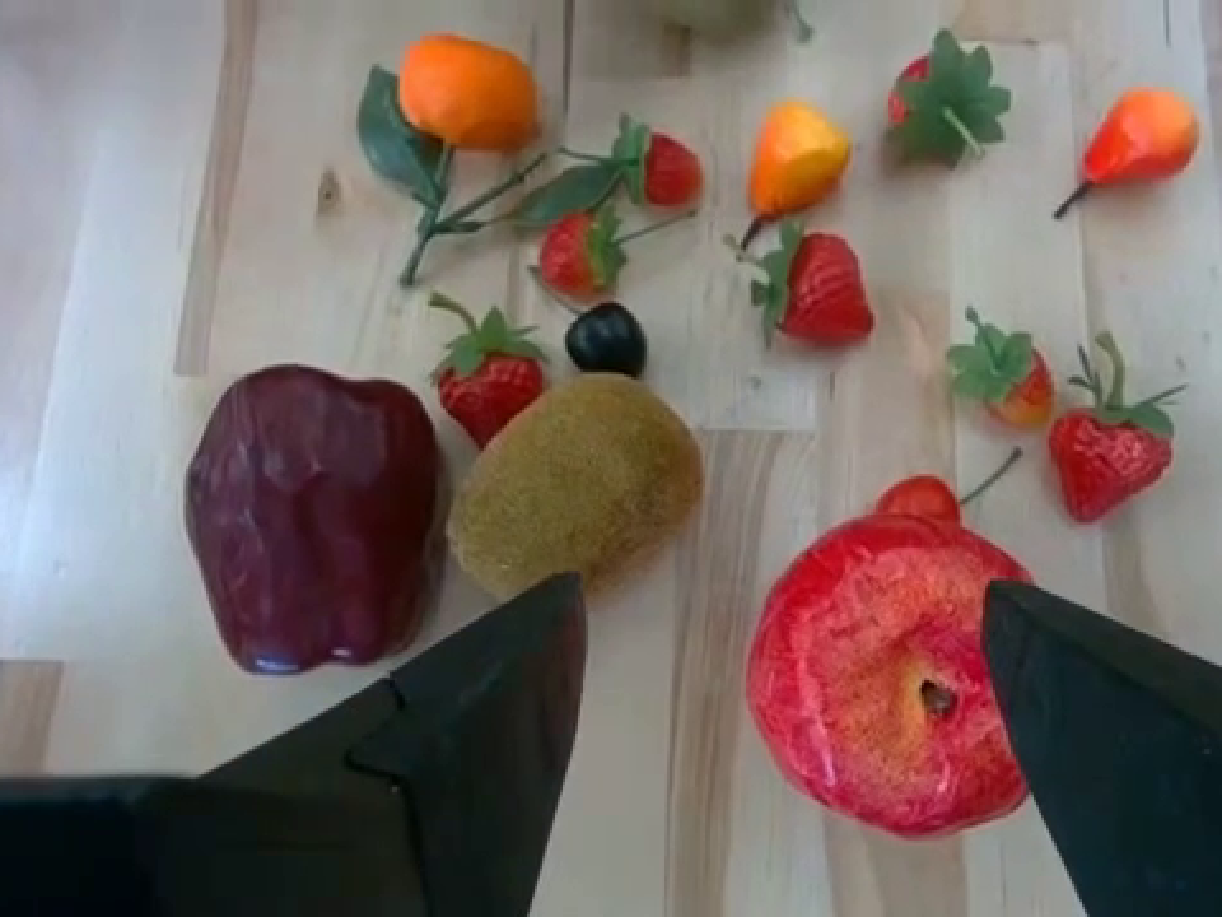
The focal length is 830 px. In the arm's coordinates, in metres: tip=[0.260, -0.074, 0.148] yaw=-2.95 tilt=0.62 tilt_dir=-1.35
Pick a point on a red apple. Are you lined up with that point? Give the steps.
Red apple: pixel (882, 676)
Spot straight below the gripper: (763, 650)
Error right in the image: about 0.026 m
Error up in the image: about -0.007 m
Image right, in the arm's axes = (cos(yaw), sin(yaw)) = (cos(-2.95), sin(-2.95)) = (-0.982, -0.190)
Image up, in the arm's axes = (-sin(yaw), cos(yaw)) = (0.190, -0.982)
Move = error right * image right + error up * image up = 0.026 * (-0.982, -0.190) + (-0.007) * (0.190, -0.982) = (-0.027, 0.002) m
Target = tip + move = (0.260, -0.074) + (-0.027, 0.002) = (0.233, -0.072) m
Distance to move = sqrt((-0.027)^2 + 0.002^2) = 0.027 m
Lined up (within 0.02 m)? 0.027 >= 0.02, so no
